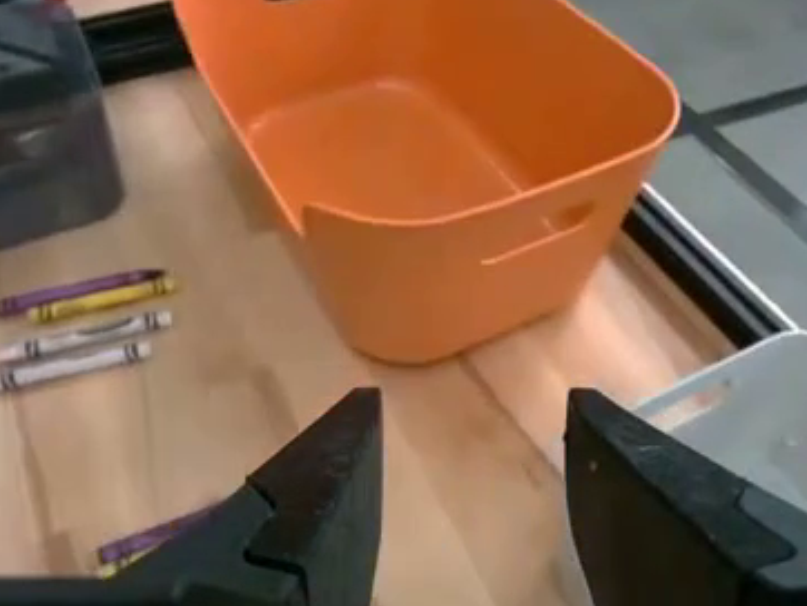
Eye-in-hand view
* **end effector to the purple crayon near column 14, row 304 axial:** 27.6 cm
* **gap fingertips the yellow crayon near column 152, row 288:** 33.3 cm
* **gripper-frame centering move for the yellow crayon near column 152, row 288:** 15.9 cm to the left, 7.4 cm down
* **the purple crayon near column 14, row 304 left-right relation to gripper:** left
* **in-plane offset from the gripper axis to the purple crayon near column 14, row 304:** 23.3 cm to the left, 8.0 cm down
